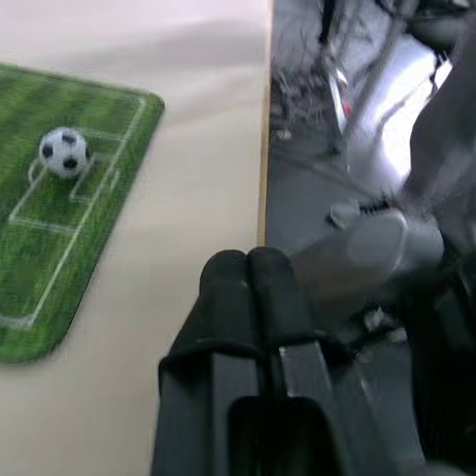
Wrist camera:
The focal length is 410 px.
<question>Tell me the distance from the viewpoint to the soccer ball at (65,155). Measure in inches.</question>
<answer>7.5 inches.</answer>
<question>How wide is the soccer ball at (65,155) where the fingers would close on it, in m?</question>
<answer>0.024 metres.</answer>
